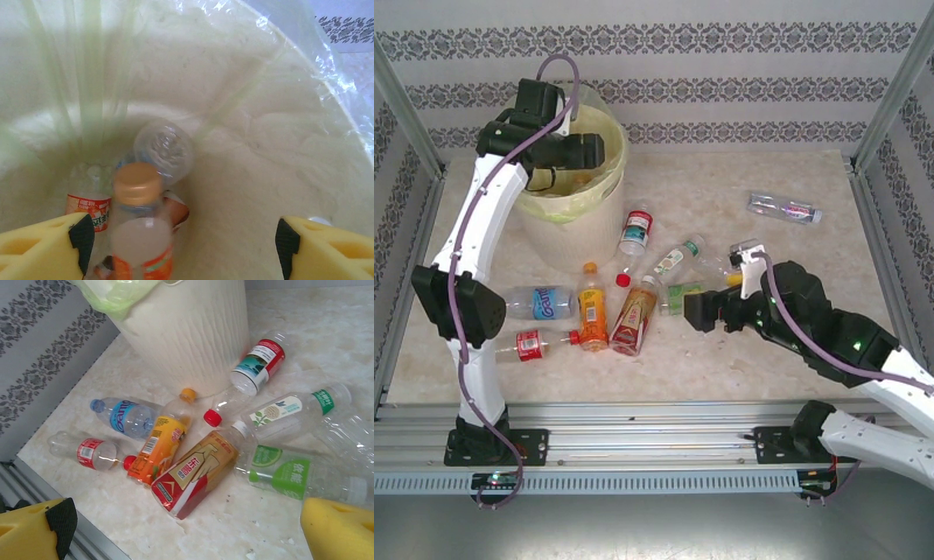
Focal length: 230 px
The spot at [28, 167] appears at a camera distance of twenty-five centimetres.
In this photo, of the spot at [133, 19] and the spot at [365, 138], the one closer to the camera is the spot at [365, 138].
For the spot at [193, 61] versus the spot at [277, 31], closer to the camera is the spot at [277, 31].
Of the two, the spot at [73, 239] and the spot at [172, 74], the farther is the spot at [172, 74].
